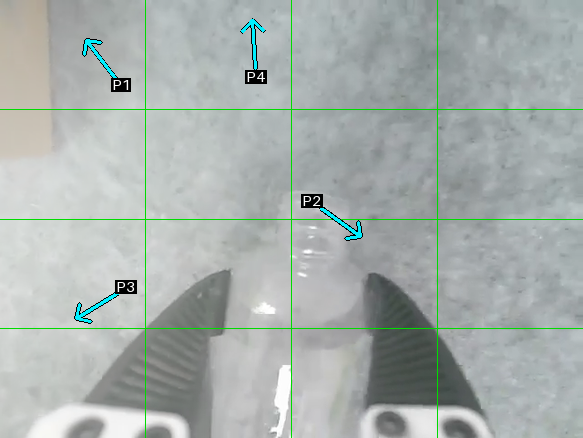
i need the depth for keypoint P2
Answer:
0.155 meters
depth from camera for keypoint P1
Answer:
0.131 meters
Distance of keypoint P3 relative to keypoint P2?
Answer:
0.105 meters
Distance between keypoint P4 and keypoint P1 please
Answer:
0.053 meters
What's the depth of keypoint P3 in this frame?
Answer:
0.145 meters
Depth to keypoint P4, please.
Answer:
0.137 meters
